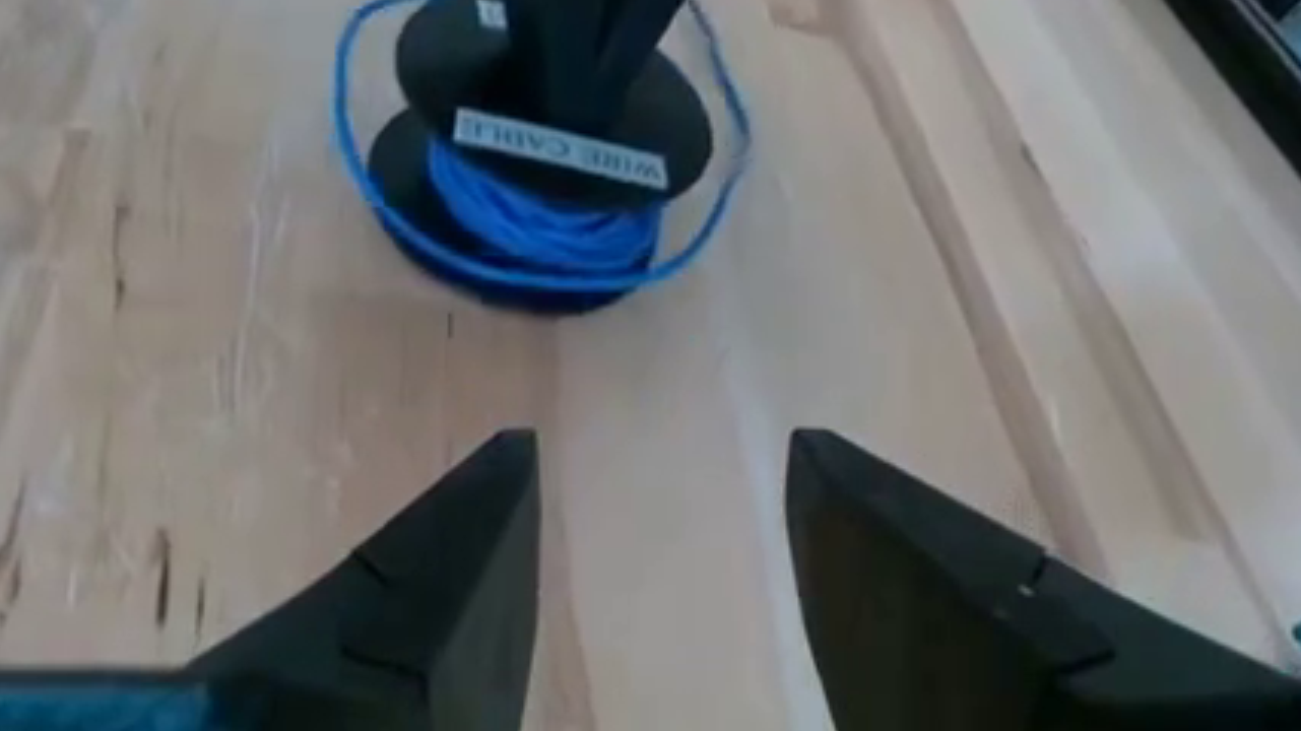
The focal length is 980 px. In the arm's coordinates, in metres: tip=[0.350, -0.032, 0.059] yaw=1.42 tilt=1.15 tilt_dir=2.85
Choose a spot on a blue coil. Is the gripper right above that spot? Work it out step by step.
Blue coil: at (589, 242)
Where the gripper would land: (514, 702)
Gap right in the image: about 0.006 m
Gap up in the image: about 0.087 m
Image right, in the arm's axes = (cos(yaw), sin(yaw)) = (cos(1.42), sin(1.42)) = (0.150, 0.989)
Image up, in the arm's axes = (-sin(yaw), cos(yaw)) = (-0.989, 0.150)
Move = gap right * image right + gap up * image up = 0.006 * (0.150, 0.989) + 0.087 * (-0.989, 0.150) = (-0.085, 0.019) m
Goal = tip + move = (0.350, -0.032) + (-0.085, 0.019) = (0.265, -0.013) m
Length of the move = sqrt((-0.085)^2 + 0.019^2) = 0.087 m
Lined up (within 0.02 m)? 0.087 >= 0.02, so no
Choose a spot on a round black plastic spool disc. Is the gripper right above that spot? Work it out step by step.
Round black plastic spool disc: at (400, 153)
Where the gripper would land: (514, 702)
Gap right in the image: about -0.035 m
Gap up in the image: about 0.109 m
Image right, in the arm's axes = (cos(yaw), sin(yaw)) = (cos(1.42), sin(1.42)) = (0.150, 0.989)
Image up, in the arm's axes = (-sin(yaw), cos(yaw)) = (-0.989, 0.150)
Move = gap right * image right + gap up * image up = -0.035 * (0.150, 0.989) + 0.109 * (-0.989, 0.150) = (-0.113, -0.018) m
Goal = tip + move = (0.350, -0.032) + (-0.113, -0.018) = (0.237, -0.050) m
Length of the move = sqrt((-0.113)^2 + (-0.018)^2) = 0.114 m
Lined up (within 0.02 m)? 0.114 >= 0.02, so no
